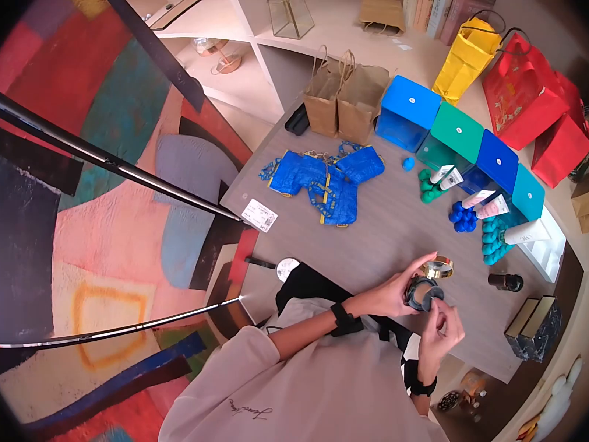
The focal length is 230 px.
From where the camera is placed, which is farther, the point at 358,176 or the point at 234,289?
the point at 234,289

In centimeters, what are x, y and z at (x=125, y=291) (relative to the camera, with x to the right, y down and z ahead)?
(-42.8, 17.7, 43.1)

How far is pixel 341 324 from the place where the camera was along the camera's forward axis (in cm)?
39.8

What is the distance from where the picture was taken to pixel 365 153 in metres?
0.488

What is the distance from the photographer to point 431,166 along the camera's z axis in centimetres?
46.6

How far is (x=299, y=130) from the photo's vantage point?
543 millimetres

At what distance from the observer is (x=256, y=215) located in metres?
0.538

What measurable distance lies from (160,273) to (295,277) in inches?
16.85

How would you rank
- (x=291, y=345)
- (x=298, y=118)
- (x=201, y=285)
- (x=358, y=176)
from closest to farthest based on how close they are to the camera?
1. (x=291, y=345)
2. (x=358, y=176)
3. (x=298, y=118)
4. (x=201, y=285)

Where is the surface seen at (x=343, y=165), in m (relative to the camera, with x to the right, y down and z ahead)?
(0.109, -0.123, 0.485)

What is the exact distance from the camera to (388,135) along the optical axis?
1.646 feet

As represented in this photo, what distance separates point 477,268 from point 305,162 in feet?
1.642

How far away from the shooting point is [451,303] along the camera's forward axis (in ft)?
1.379

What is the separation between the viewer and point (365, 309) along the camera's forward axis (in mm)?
396

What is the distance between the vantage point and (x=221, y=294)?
37.41 inches

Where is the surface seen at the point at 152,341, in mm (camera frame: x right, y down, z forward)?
(-421, 354, 499)

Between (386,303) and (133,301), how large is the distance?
61.5 cm

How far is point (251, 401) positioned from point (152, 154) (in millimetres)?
540

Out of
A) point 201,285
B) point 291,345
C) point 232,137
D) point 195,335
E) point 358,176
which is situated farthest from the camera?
point 232,137

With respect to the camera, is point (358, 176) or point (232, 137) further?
point (232, 137)

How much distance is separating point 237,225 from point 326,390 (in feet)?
2.601

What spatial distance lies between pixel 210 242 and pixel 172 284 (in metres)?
0.218

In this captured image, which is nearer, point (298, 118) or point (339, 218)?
point (339, 218)
